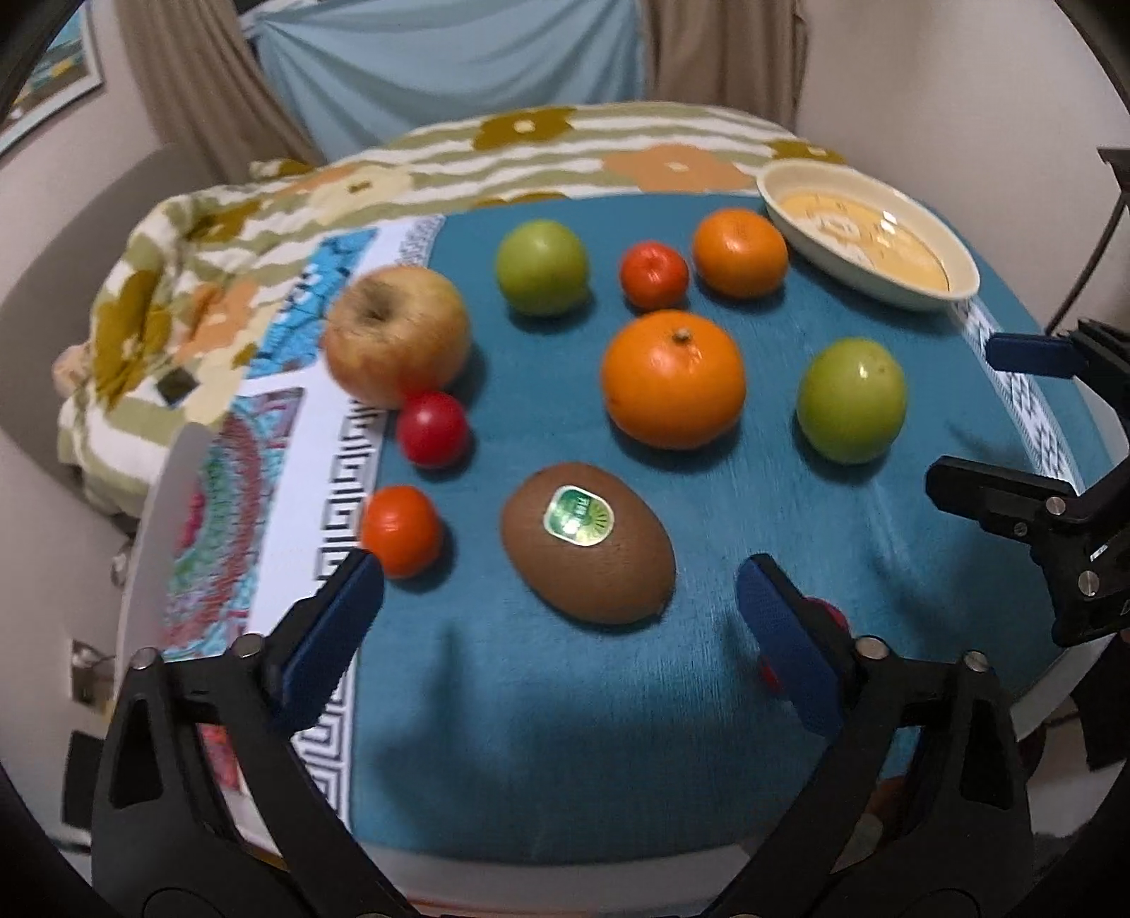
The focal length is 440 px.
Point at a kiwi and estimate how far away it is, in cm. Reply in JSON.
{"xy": [583, 540], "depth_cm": 13.2}
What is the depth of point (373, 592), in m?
0.101
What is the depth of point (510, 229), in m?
0.309
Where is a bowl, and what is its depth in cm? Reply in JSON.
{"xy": [873, 237], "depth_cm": 27.1}
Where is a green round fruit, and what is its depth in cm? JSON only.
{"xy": [853, 390], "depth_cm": 14.1}
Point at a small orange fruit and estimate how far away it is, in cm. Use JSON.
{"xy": [672, 374], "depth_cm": 15.5}
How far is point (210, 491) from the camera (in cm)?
19.2
